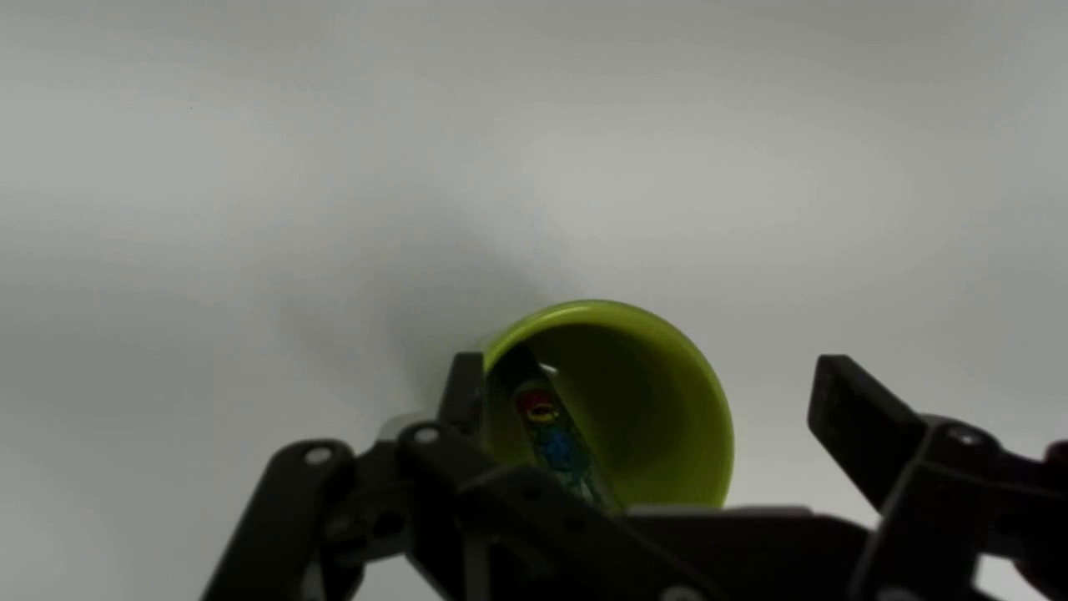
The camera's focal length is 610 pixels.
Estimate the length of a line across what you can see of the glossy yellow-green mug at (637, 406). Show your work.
True size: about 7.9 cm
Opposite edges: (542, 310), (725, 495)
Size in pixels = sqrt((725 - 542)^2 + (495 - 310)^2) = 260 px
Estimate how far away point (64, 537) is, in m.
0.238
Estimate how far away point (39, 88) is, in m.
0.249
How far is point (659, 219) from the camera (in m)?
0.288
